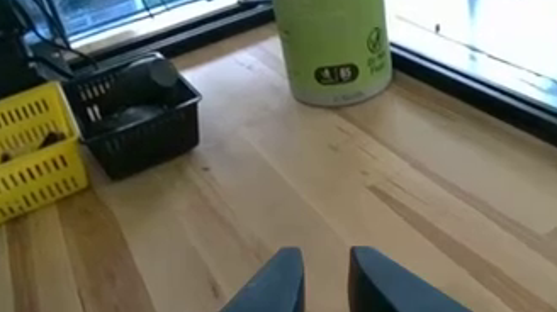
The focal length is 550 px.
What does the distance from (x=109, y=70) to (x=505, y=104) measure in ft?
1.253

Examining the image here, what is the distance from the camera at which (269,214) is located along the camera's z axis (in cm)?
42.0

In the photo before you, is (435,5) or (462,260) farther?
(435,5)

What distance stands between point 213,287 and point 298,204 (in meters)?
0.097

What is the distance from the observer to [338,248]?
1.229 ft

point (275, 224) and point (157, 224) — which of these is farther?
point (157, 224)

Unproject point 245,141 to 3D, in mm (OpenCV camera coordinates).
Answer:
(-31, -13, 517)

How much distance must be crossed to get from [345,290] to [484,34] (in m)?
2.525

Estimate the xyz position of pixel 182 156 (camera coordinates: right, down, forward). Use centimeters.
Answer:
(-9.0, 0.1, 51.7)

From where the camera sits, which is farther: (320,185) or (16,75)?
(16,75)

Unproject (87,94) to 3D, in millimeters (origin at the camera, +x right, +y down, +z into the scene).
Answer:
(-196, -63, 566)

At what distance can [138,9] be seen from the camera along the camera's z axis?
3.480 m

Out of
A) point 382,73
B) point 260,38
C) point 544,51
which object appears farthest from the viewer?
point 544,51

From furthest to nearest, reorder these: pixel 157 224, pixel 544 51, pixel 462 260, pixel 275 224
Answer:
1. pixel 544 51
2. pixel 157 224
3. pixel 275 224
4. pixel 462 260

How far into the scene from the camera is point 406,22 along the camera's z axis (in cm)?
289.2

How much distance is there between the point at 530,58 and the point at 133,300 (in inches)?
91.73

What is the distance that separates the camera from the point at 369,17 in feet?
1.638

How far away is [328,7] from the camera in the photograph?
19.07 inches

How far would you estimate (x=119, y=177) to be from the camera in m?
0.499

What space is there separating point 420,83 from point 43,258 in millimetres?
379

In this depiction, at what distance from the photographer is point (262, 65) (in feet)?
2.163

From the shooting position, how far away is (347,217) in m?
0.399

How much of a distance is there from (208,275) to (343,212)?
4.28 inches
